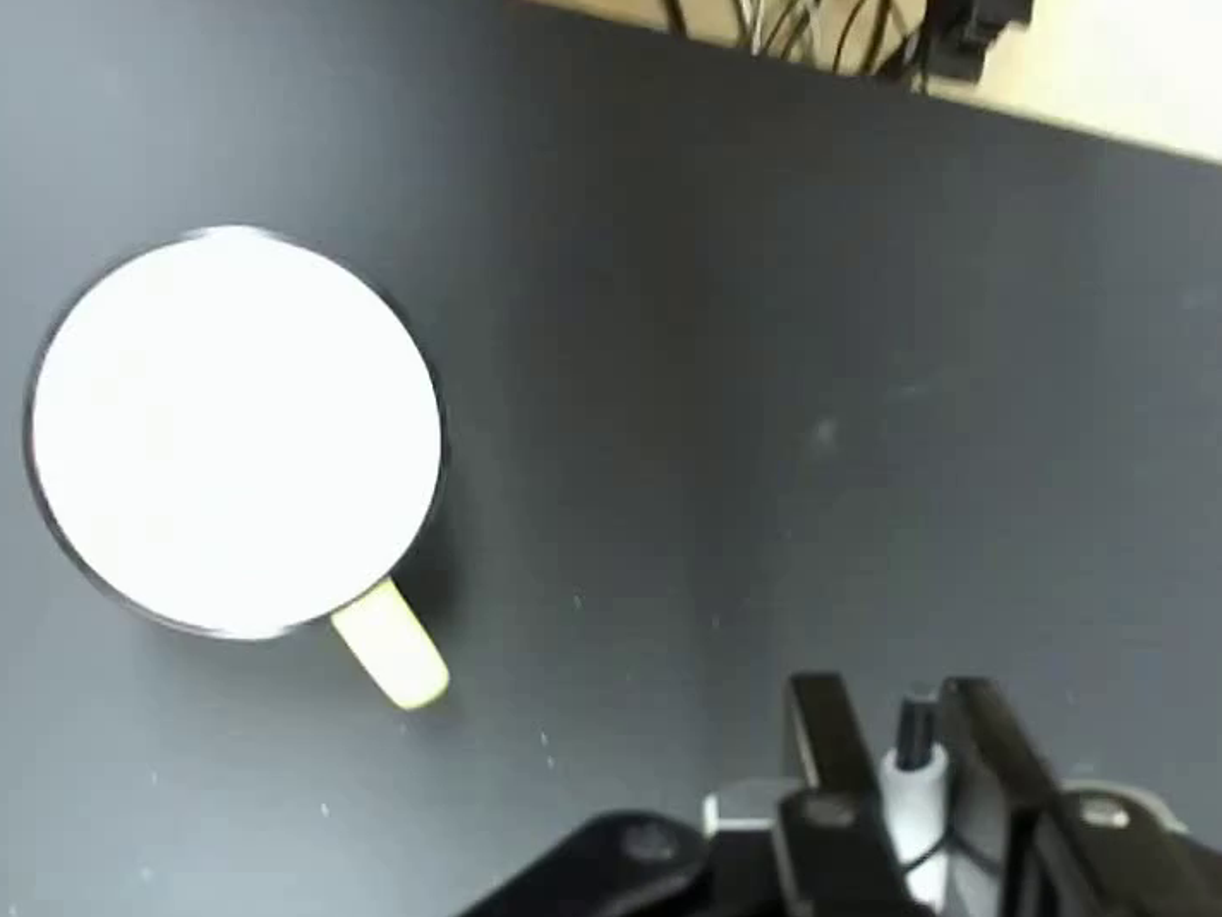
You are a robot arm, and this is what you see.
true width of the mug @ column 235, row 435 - 0.095 metres.
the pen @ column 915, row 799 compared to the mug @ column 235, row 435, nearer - The pen.
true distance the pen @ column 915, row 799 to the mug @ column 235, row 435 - 0.208 metres.
